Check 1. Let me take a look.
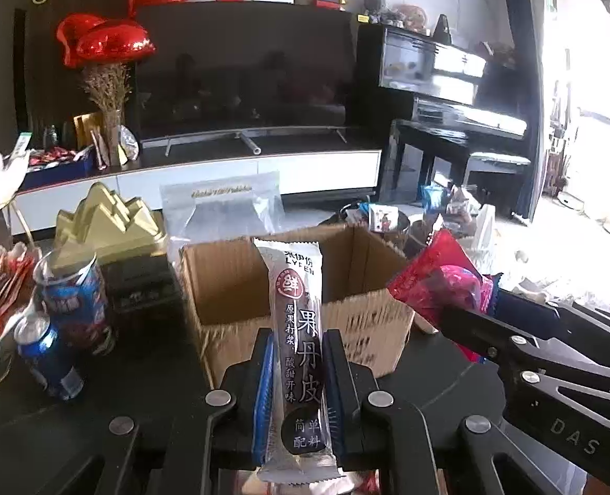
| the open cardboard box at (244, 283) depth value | 40.2 centimeters. |
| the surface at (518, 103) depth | 182.3 centimeters. |
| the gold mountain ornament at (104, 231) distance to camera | 41.9 centimeters. |
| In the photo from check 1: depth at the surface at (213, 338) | 24.3 centimeters. |
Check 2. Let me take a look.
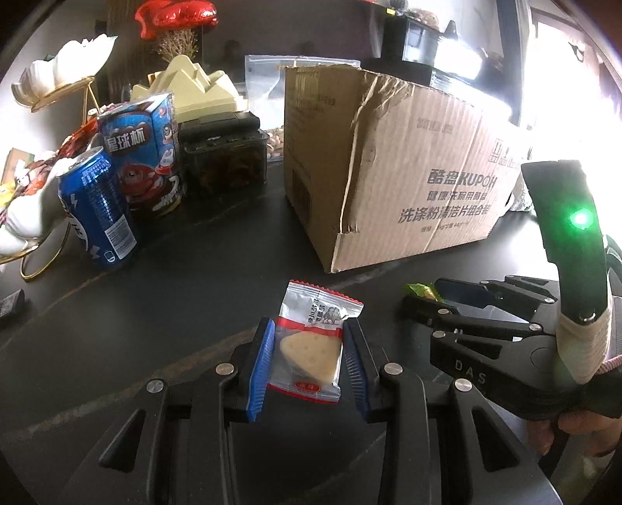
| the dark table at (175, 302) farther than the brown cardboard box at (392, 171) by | 3.5 centimeters. |
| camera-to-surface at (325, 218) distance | 17.2 centimeters. |
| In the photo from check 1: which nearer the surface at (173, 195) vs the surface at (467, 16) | The surface at (173, 195). |
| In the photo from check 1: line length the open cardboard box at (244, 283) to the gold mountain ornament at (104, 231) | 24.0 centimeters. |
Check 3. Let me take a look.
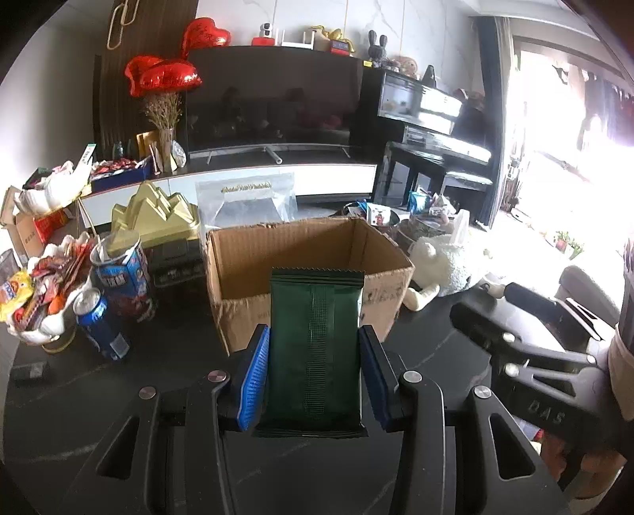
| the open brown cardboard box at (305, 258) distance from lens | 38.8 centimeters. |
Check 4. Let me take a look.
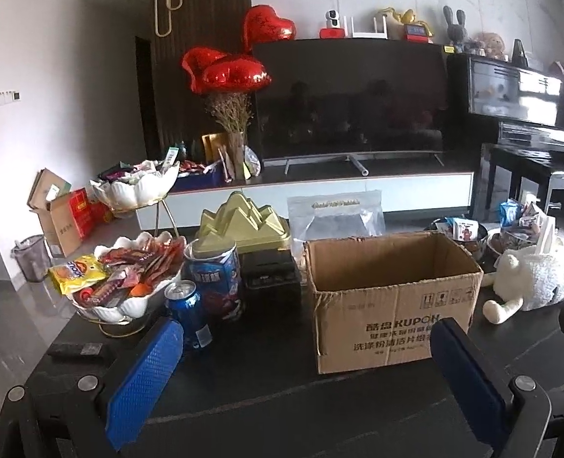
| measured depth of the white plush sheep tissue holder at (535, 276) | 39.6 centimeters. |
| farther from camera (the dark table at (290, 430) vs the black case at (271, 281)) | The black case. |
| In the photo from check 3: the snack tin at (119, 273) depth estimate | 27.1 centimeters. |
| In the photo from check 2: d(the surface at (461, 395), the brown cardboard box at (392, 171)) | 12.5 centimeters. |
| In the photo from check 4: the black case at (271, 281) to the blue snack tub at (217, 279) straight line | 9.9 centimeters. |
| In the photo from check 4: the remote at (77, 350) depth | 44.8 centimeters. |
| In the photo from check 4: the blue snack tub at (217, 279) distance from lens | 49.2 centimeters. |
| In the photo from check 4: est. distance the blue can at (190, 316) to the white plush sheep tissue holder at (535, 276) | 60.3 centimeters. |
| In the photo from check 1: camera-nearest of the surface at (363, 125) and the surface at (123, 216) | The surface at (123, 216). |
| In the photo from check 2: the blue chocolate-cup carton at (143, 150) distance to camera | 17.8 centimeters. |
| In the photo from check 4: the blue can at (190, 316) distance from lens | 43.7 centimeters. |
